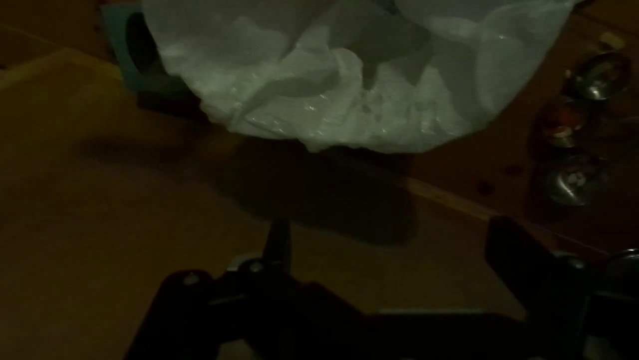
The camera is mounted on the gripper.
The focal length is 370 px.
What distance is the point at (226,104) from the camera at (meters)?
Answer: The point at (226,104) sits about 0.268 meters away.
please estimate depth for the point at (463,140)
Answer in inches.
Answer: About 22.9 inches.
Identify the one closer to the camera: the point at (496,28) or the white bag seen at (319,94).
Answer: It looks like the point at (496,28) is nearer.
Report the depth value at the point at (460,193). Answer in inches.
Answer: About 24.9 inches.
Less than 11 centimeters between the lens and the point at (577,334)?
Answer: Yes
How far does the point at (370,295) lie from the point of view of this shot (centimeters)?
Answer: The camera is 41.5 centimeters from the point at (370,295).
